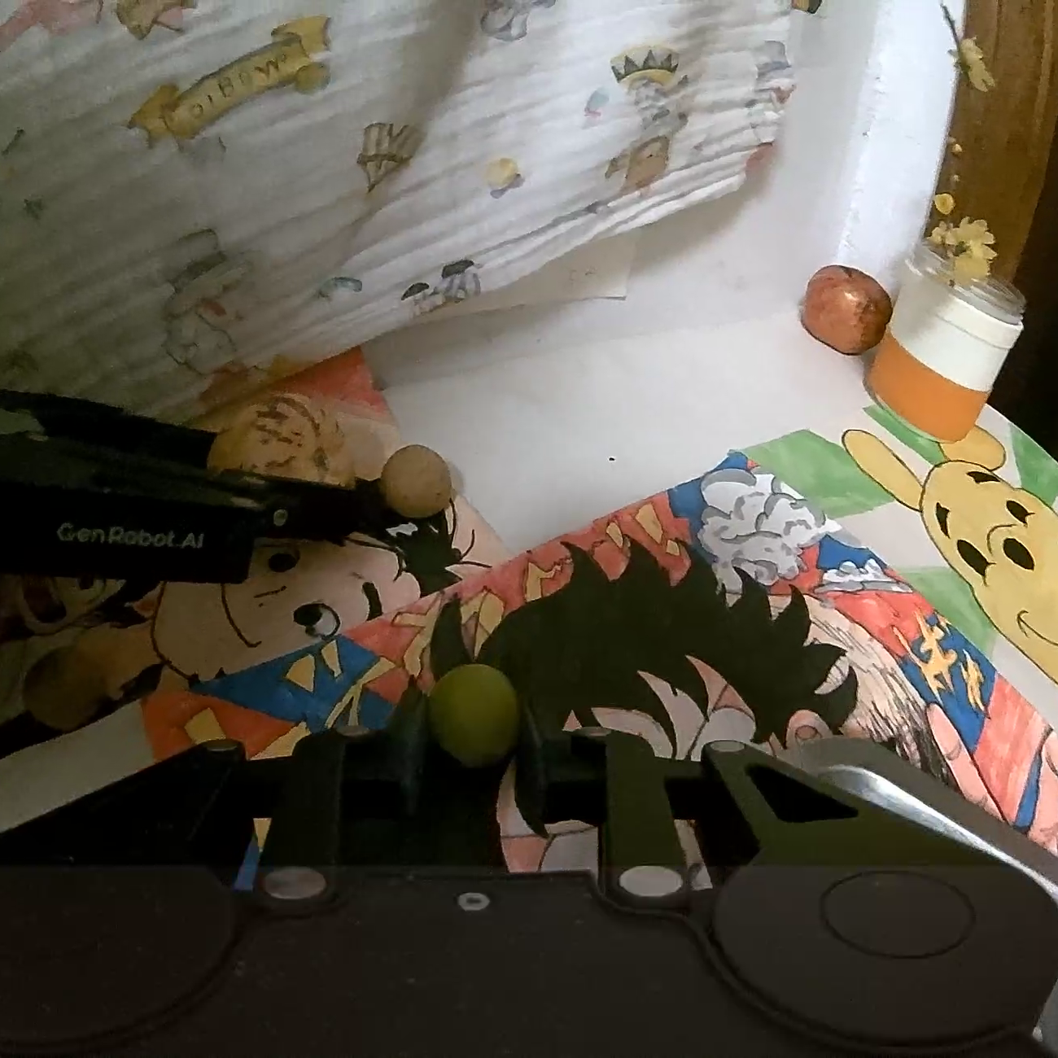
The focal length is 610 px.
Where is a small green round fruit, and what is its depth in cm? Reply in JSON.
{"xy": [473, 713], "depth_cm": 13.2}
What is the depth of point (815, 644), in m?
0.19
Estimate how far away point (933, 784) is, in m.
0.14
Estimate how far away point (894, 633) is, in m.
0.19
